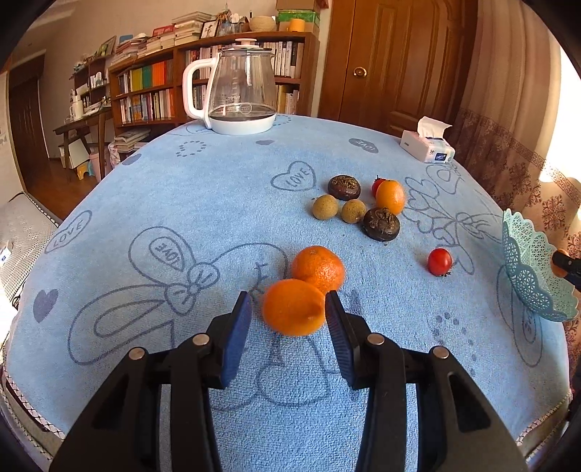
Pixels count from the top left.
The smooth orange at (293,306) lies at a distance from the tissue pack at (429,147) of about forty-eight centimetres.
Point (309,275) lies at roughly fifteen centimetres from the camera.
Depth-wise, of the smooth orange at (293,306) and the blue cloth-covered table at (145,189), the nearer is the smooth orange.
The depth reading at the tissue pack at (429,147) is thirty-nine centimetres.
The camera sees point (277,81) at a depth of ninety-one centimetres.
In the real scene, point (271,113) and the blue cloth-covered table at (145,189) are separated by thirty centimetres, point to point.
